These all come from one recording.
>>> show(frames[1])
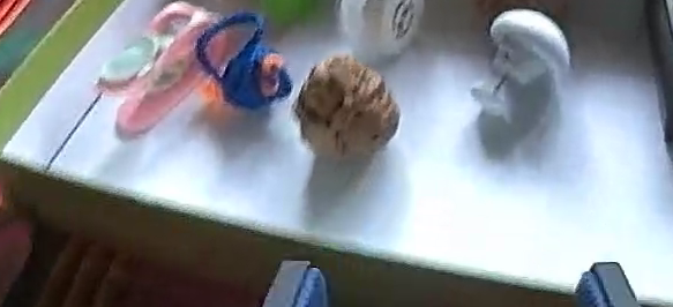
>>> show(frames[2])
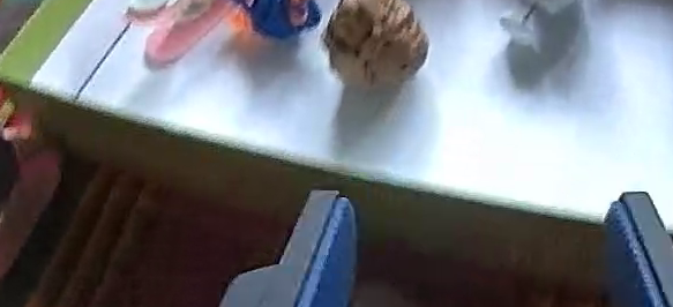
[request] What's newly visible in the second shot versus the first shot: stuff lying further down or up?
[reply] Down
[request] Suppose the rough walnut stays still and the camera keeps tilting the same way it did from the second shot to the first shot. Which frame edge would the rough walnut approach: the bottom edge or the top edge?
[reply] The bottom edge
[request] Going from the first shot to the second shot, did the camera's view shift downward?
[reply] Yes
